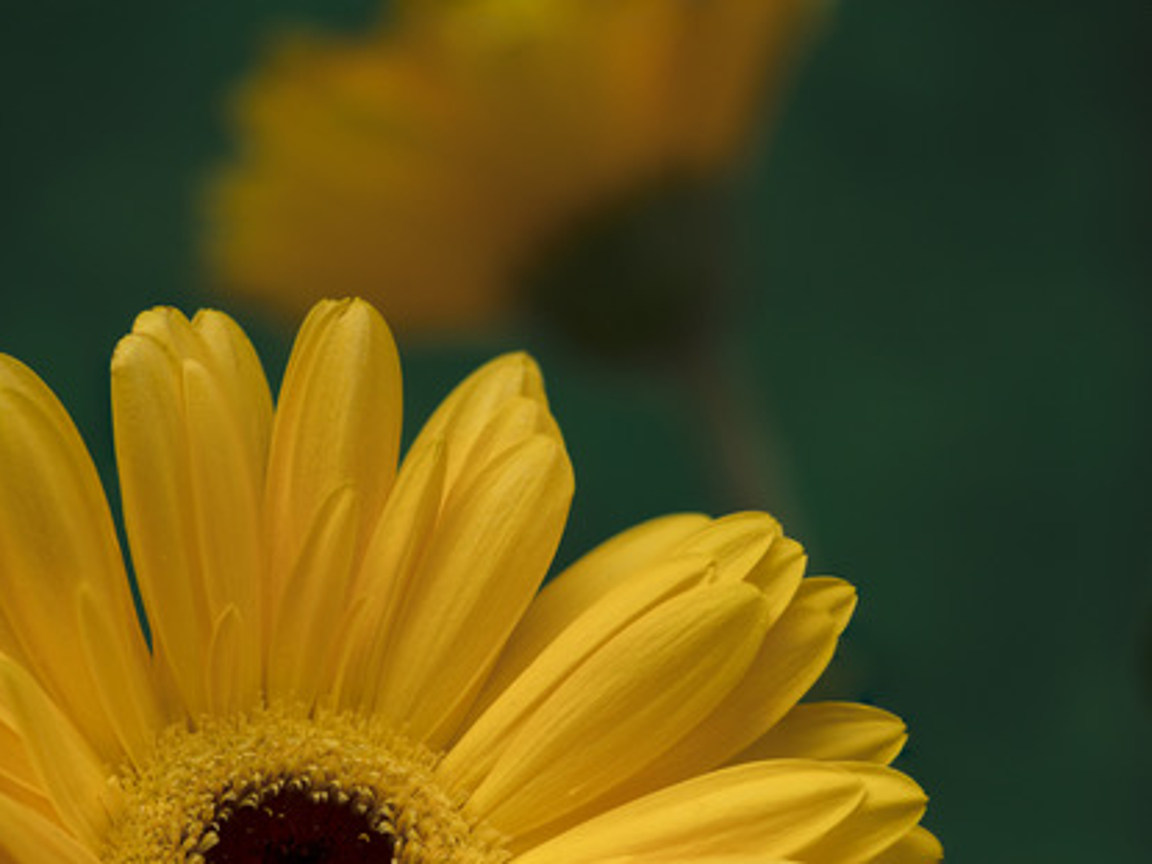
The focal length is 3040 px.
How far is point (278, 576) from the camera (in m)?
0.235
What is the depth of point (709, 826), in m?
0.215
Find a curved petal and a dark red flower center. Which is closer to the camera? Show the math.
Curved petal: at (51, 548), depth ≈ 21.9 cm
Dark red flower center: at (298, 851), depth ≈ 25.1 cm
Comparison: 21.9 < 25.1
Answer: curved petal
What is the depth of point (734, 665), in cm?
21.7
